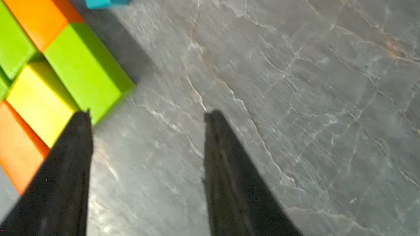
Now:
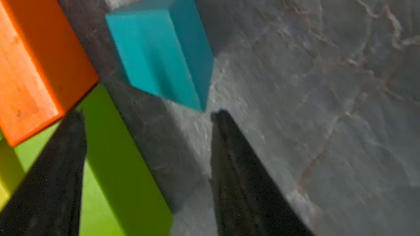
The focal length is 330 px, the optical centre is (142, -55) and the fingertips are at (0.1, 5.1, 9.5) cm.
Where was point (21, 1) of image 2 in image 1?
out of view
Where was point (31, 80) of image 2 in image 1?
[49, 11]
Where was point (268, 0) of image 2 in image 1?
out of view
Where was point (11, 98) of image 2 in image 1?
[39, 25]
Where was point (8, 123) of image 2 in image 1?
[39, 39]
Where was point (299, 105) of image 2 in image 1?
out of view
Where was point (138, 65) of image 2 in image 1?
out of view
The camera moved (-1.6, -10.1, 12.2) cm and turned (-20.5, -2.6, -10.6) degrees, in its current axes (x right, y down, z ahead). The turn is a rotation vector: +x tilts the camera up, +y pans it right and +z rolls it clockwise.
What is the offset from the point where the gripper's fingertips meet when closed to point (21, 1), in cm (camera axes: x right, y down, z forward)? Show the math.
Same point in image 1: out of view, so can't triangulate
Depth ≈ 13.0 cm
Right of the camera = (x - centre x) · depth / focal length = (21 - 142) · 13.0 / 330 = -4.8 cm
Down from the camera = (y - centre y) · depth / focal length = (1 - (-55)) · 13.0 / 330 = 2.2 cm
From the fingertips = (right, down, depth) - fingertips = (-4.8, 2.2, 13.0) - (0.1, 5.1, 9.5) = (-4.9, -2.9, 3.5) cm
Between the fingers? no
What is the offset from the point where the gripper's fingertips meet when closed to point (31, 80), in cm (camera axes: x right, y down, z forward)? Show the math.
Same point in image 1: (49, 11)
Lens distortion: small
Corrected for the turn = (49, 11) rotated by (20.5, 2.6, 10.6) degrees = (65, -125)
Disparity in y = -125 - 80 = -205 px
Pixels from centre = -125 - (-55) = -70 px
Depth = (focal length · move down - pixels from centre · move ahead) / disparity = (330 · (-10.1) - (-70) · 12.2) / (-205) = (-3333 - (-854)) / (-205) = -2479 / (-205) = 12.1 cm
Right of the camera ≈ -4.1 cm
Down from the camera ≈ 4.6 cm
From the fingertips = (right, down, depth) - fingertips = (-4.1, 4.6, 12.1) - (0.1, 5.1, 9.5) = (-4.2, -0.5, 2.6) cm
Between the fingers? no
